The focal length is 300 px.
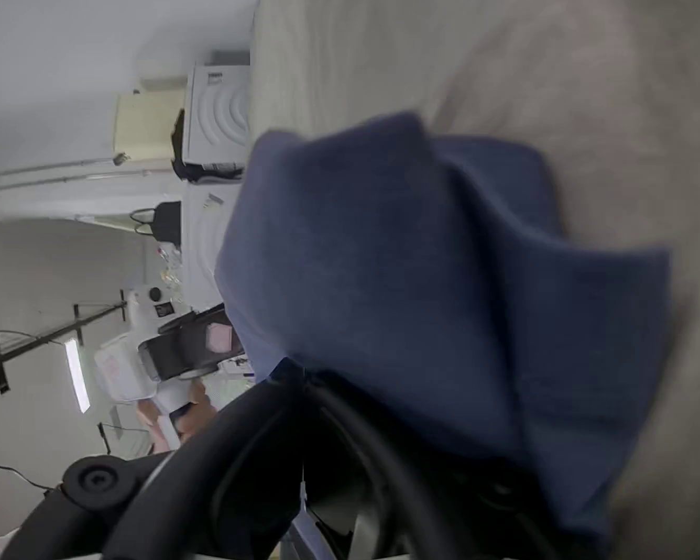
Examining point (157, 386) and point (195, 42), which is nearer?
point (157, 386)

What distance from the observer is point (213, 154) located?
47.30 inches

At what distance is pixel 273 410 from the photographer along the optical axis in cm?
7.8

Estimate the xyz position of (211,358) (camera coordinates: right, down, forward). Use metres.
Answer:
(-0.108, 0.067, 0.218)

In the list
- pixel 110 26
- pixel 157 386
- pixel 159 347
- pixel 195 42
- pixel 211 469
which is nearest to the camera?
pixel 211 469

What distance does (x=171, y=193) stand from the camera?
5.805ft

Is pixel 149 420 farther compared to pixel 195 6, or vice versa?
pixel 195 6

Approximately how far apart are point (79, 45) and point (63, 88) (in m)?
0.494

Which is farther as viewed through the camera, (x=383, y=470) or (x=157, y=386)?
(x=157, y=386)

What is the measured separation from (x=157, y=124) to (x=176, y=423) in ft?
5.609

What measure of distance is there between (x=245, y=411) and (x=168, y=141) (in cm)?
176.5

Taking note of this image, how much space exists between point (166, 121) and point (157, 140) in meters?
0.128

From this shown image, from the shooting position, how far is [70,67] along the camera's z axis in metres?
0.822

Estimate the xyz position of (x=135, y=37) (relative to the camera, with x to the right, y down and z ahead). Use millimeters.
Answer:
(-1036, -1182, 846)

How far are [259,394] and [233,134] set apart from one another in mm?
1449

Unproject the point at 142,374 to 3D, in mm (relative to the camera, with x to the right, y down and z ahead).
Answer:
(-193, 99, 231)

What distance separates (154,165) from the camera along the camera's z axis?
1.712 meters

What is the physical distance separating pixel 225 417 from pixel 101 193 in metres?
2.399

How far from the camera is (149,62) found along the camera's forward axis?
3.579 ft

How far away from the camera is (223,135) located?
3.965ft

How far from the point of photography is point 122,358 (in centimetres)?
22.5

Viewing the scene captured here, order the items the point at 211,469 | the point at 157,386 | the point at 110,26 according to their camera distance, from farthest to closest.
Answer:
1. the point at 110,26
2. the point at 157,386
3. the point at 211,469

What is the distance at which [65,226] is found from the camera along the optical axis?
208.6cm
